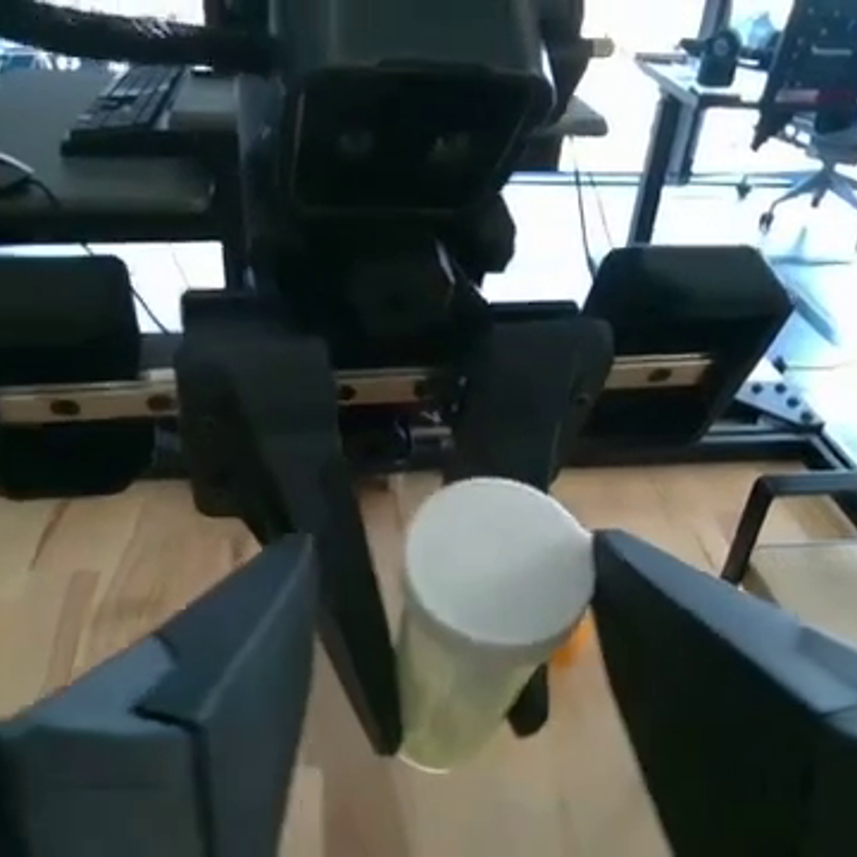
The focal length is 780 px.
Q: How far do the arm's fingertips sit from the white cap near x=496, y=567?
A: 0.7 cm.
